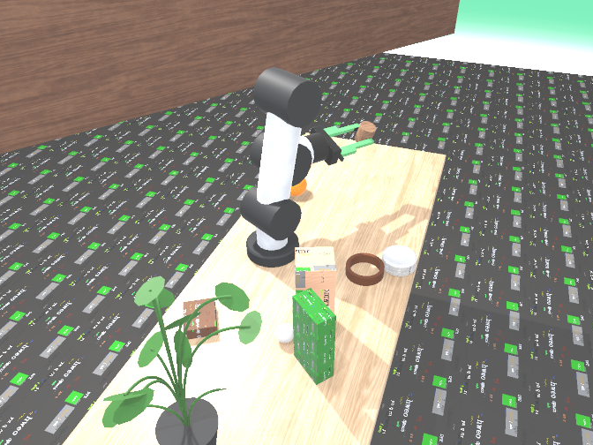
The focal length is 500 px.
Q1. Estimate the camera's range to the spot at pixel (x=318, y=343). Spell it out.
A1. nine hundred millimetres

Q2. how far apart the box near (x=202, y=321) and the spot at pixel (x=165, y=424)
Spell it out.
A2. two hundred eighty millimetres

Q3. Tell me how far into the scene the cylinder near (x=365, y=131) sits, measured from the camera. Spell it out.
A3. one thousand three hundred eighteen millimetres

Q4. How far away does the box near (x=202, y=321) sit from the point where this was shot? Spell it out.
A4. one thousand seventy-two millimetres

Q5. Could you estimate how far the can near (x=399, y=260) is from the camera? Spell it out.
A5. one thousand two hundred five millimetres

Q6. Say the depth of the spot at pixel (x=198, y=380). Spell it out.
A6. nine hundred eighty-six millimetres

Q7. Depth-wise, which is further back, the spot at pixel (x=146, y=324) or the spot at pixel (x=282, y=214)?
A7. the spot at pixel (x=146, y=324)

